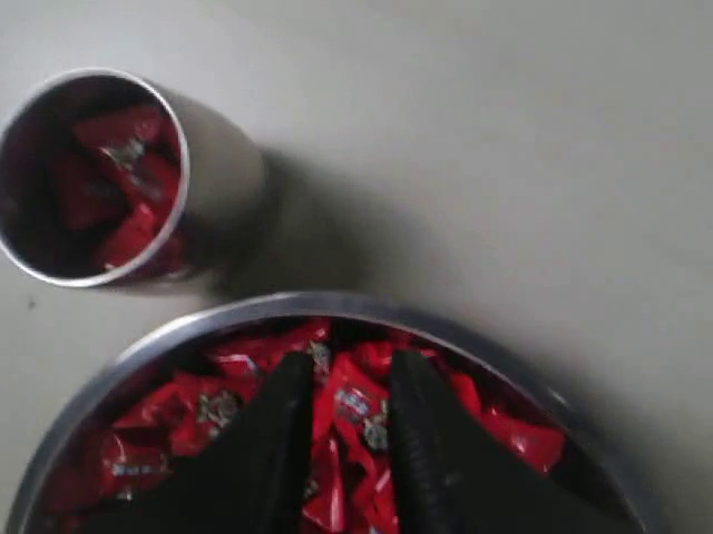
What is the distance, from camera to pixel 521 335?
0.657 ft

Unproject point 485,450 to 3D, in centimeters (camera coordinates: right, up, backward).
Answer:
(1.9, -2.9, -7.8)

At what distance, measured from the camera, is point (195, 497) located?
65 mm

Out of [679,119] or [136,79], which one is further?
[679,119]

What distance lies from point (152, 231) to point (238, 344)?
0.173ft

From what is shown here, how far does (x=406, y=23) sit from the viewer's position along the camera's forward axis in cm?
22.0

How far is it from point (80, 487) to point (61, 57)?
7.38 inches

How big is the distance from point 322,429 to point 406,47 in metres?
0.148

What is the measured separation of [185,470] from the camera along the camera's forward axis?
72 millimetres

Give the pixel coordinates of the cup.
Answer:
(222, 179)

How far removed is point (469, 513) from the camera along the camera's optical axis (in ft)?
0.202

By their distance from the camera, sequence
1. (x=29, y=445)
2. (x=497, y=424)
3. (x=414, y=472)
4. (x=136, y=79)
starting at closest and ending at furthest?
(x=414, y=472), (x=136, y=79), (x=497, y=424), (x=29, y=445)

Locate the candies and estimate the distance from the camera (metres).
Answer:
(524, 439), 0.171 metres

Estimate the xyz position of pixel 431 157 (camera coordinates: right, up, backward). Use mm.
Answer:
(30, 33, -213)

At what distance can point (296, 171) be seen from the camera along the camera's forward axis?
22.5 centimetres

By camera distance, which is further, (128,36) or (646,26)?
(128,36)

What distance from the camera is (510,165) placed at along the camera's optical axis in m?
0.206

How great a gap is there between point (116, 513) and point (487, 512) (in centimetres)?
4.1

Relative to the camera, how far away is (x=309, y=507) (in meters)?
0.181
